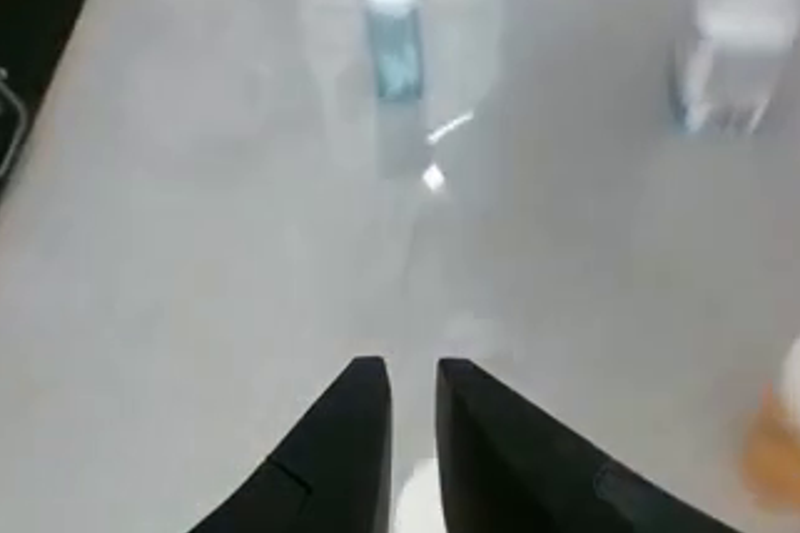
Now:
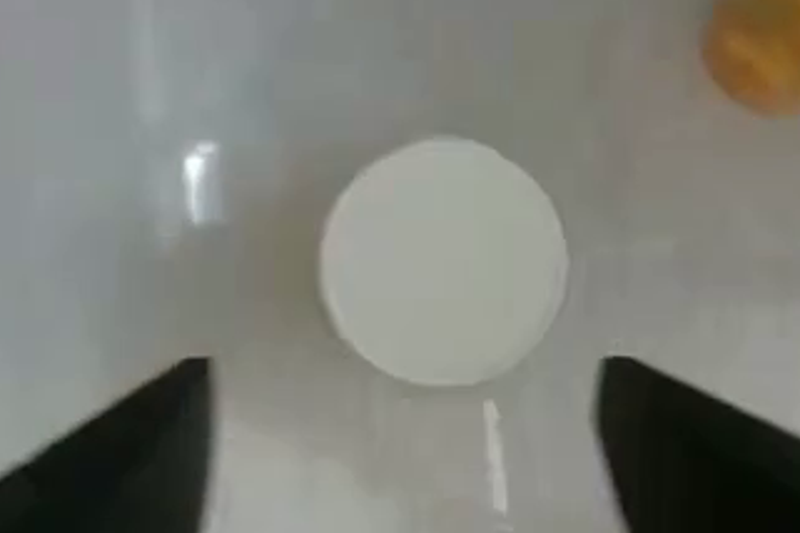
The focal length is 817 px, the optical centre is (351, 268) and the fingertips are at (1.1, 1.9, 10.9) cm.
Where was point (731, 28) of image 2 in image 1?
[762, 438]
